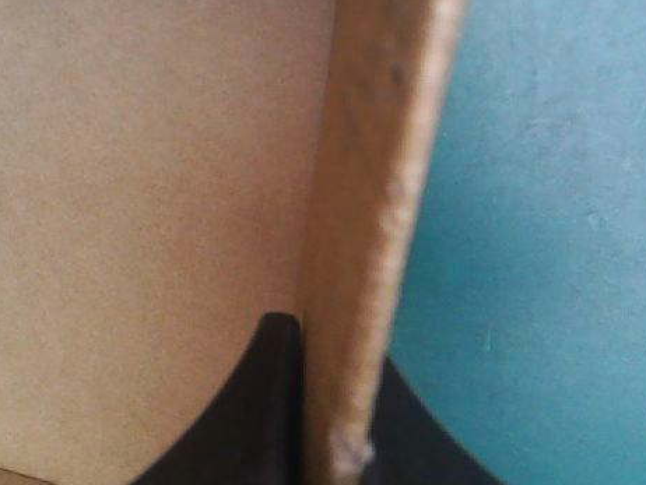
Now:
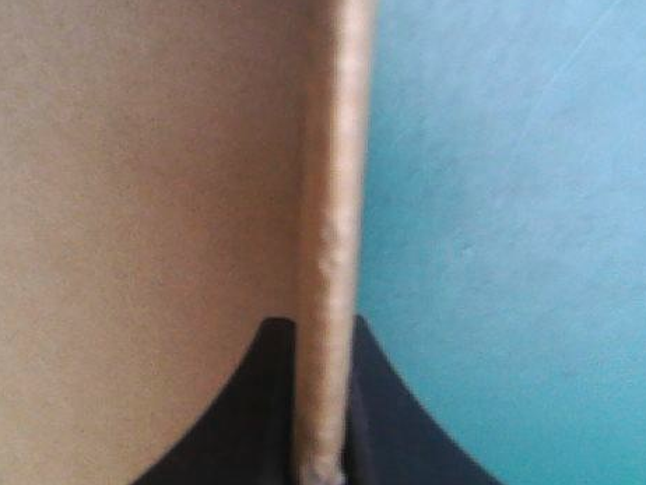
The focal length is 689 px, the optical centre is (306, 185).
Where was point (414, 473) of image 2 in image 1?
on the gripper
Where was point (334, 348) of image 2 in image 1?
moved
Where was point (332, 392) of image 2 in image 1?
moved
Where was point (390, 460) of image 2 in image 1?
on the gripper
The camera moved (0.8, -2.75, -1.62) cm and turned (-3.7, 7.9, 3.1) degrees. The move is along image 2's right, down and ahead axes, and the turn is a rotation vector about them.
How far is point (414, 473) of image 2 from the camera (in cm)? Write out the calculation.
Same point in image 1: it moves with the camera, so can't triangulate
Depth ≈ 7.4 cm
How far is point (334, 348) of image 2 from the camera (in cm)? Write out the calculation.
Same point in image 1: it moved, so can't triangulate
Depth ≈ 9.1 cm
